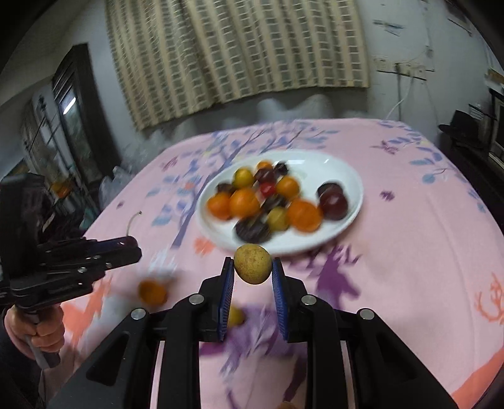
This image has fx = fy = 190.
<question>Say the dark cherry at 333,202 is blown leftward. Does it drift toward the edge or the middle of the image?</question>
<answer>The middle.</answer>
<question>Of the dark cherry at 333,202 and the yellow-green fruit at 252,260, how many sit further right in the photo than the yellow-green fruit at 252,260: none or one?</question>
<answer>One.</answer>
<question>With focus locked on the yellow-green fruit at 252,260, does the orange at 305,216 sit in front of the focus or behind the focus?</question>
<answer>Behind the focus.</answer>
